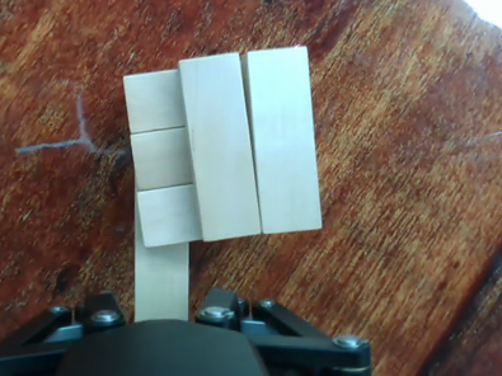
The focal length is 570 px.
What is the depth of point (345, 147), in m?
0.343
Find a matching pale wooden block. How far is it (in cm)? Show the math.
Position in the image: (275, 70)
Edges: (274, 50), (290, 231)
Size in the image = √((290 - 274)² + (231 - 50)²) = 182 px
Real size ≈ 7.5 cm
Depth = focal length · real size / size in the image = 570 · 7.5 / 182 = 23.5 cm
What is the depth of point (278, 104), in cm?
23.6
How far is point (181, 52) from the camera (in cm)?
33.8
